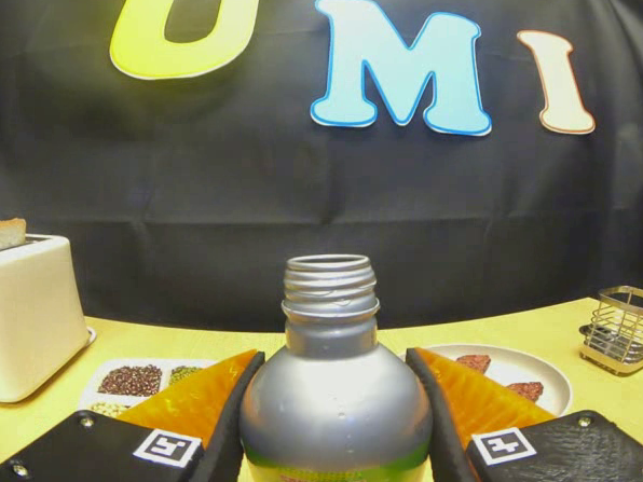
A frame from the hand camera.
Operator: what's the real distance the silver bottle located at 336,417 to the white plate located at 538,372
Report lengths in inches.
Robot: approx 12.8in
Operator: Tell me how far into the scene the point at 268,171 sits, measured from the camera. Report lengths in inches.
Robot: It's roughly 20.7in from the lens.
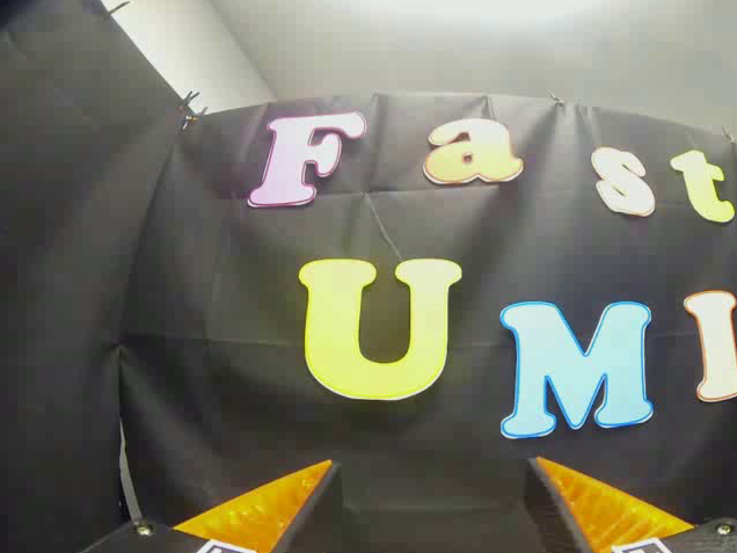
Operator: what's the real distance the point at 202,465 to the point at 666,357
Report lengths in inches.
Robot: approx 40.2in
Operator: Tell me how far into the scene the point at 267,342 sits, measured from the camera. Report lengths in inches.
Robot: It's roughly 28.4in from the lens.
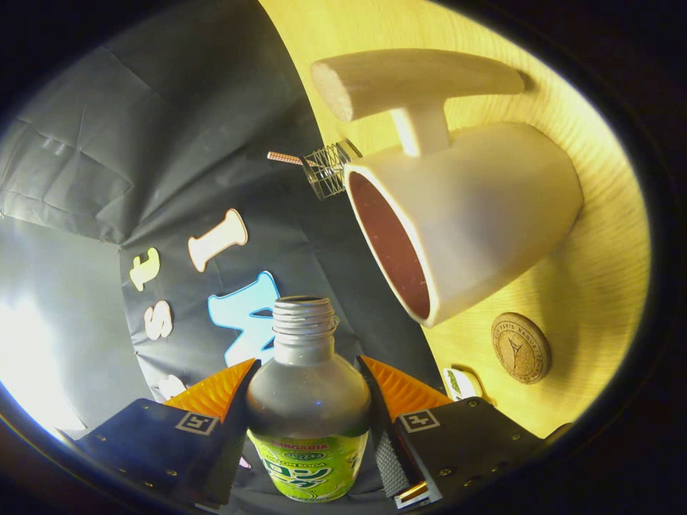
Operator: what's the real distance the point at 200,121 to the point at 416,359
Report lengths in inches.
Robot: approx 45.2in
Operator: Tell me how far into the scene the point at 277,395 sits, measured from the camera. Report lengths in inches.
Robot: It's roughly 3.2in from the lens.
